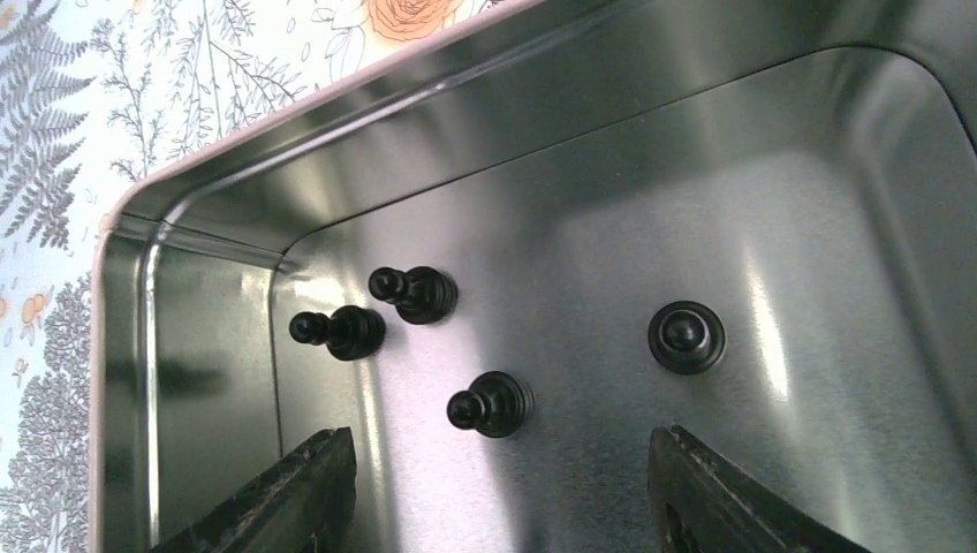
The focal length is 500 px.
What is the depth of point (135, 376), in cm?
11.5
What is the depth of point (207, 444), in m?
0.128
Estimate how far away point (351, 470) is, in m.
0.096
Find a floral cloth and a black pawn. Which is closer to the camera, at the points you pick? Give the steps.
Floral cloth: at (137, 77), depth: about 22.0 cm
Black pawn: at (350, 331), depth: about 13.6 cm
Depths: 13.6 < 22.0
Answer: black pawn
